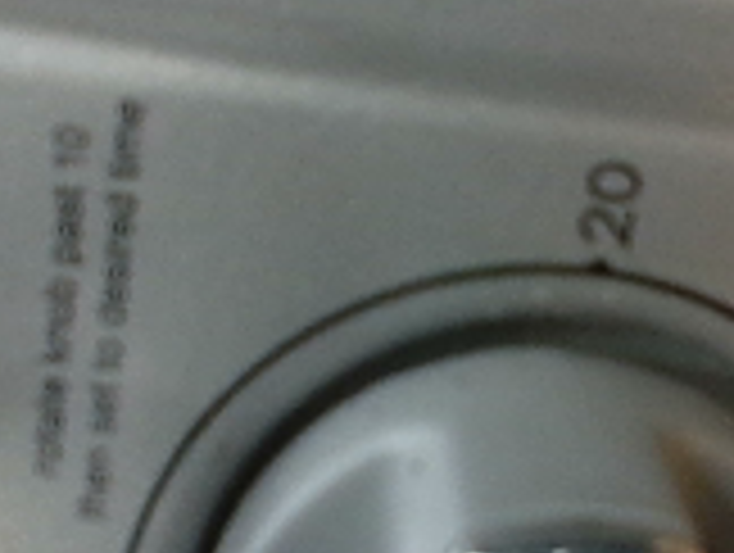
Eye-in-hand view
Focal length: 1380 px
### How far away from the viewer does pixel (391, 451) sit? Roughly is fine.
7 cm

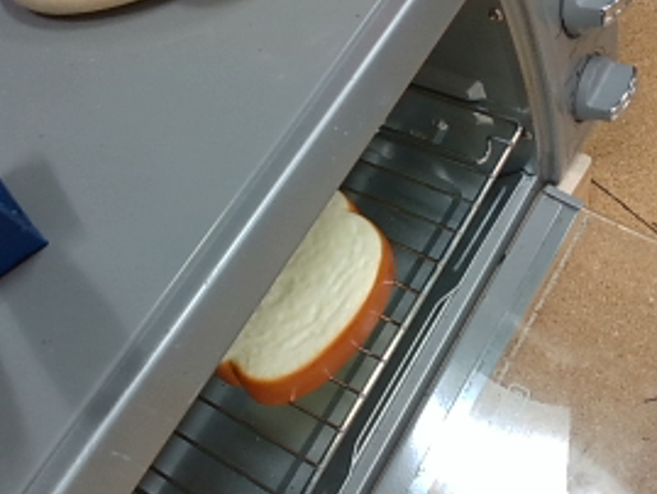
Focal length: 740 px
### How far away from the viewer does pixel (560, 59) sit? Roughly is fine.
36 cm

